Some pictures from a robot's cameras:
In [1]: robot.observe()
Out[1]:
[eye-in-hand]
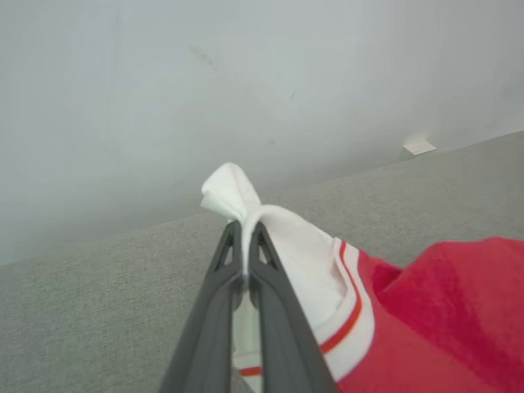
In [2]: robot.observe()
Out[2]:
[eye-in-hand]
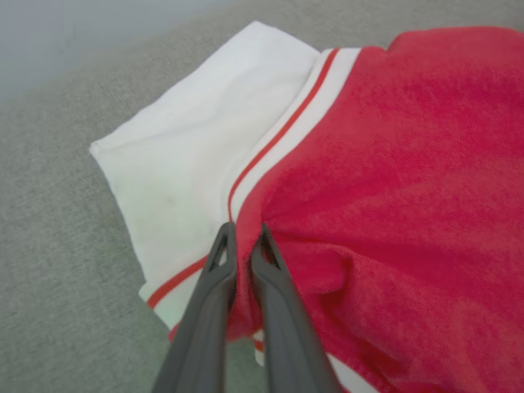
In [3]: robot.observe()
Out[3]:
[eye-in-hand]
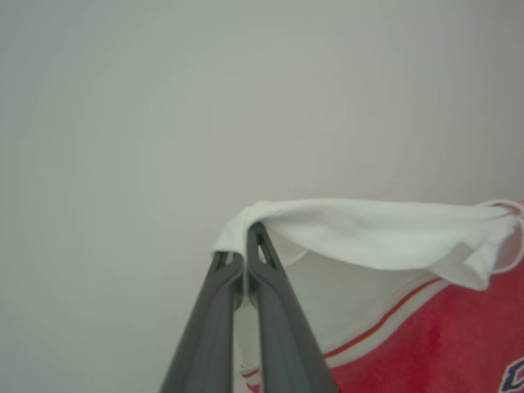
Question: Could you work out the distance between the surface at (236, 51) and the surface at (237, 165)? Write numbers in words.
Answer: one hundred two millimetres

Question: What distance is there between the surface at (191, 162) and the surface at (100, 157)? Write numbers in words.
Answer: seventy-nine millimetres

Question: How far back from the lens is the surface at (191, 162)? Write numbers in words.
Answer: two hundred forty-five millimetres

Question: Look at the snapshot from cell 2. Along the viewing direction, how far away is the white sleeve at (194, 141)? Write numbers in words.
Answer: one hundred thirty-four millimetres

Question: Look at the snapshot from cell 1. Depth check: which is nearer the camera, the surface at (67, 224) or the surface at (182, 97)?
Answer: the surface at (182, 97)

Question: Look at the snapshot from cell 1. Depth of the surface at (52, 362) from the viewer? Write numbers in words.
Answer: one hundred sixty-three millimetres

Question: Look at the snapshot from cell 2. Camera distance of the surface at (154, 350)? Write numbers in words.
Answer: one hundred three millimetres

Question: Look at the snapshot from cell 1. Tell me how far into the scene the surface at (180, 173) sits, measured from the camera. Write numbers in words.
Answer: four hundred eighty-nine millimetres

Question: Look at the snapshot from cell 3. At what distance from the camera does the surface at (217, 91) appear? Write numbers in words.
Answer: two hundred thirty-six millimetres

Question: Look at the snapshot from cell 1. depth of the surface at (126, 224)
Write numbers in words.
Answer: five hundred thirty-two millimetres

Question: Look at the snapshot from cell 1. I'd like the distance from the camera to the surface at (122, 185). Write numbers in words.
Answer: four hundred sixty-five millimetres

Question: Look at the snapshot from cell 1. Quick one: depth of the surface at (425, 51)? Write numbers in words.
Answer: four hundred ninety-five millimetres

